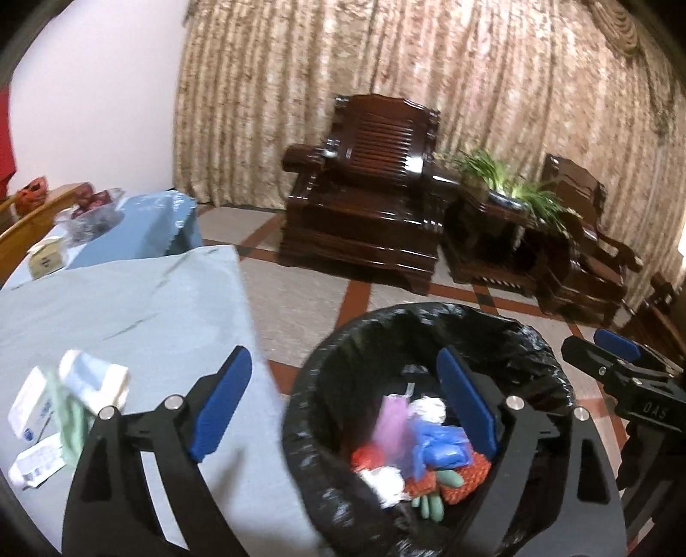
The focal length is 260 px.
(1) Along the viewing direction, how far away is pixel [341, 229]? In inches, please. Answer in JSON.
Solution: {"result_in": 49.1}
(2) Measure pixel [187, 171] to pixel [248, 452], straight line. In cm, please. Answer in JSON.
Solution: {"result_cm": 258.8}
